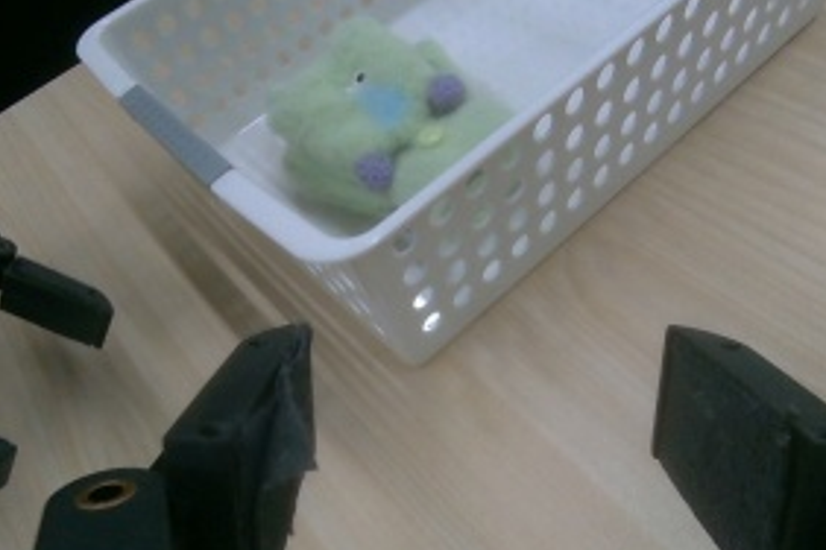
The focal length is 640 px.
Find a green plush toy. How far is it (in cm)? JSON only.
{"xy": [379, 115], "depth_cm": 26.2}
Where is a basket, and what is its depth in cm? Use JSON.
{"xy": [610, 54], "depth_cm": 20.4}
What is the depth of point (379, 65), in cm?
27.4
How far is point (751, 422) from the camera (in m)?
0.077
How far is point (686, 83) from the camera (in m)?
0.249
